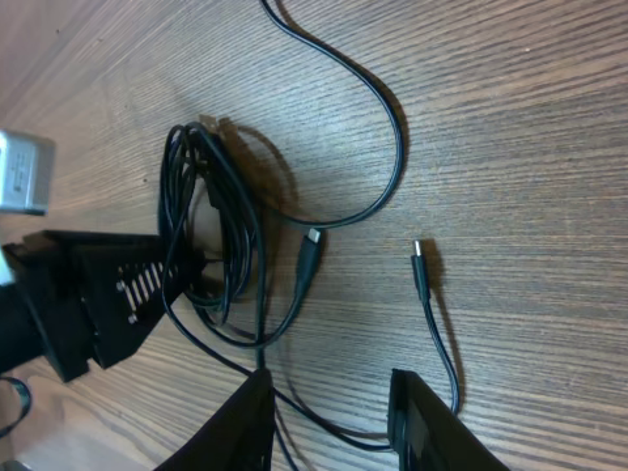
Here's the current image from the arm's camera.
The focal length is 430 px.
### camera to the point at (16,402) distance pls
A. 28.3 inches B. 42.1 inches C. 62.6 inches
A.

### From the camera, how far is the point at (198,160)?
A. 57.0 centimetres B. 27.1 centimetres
B.

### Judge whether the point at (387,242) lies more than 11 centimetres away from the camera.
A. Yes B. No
A.

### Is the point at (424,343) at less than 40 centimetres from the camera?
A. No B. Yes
B.

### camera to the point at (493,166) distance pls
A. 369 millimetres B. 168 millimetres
B.

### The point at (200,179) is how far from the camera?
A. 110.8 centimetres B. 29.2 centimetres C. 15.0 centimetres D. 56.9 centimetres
B.

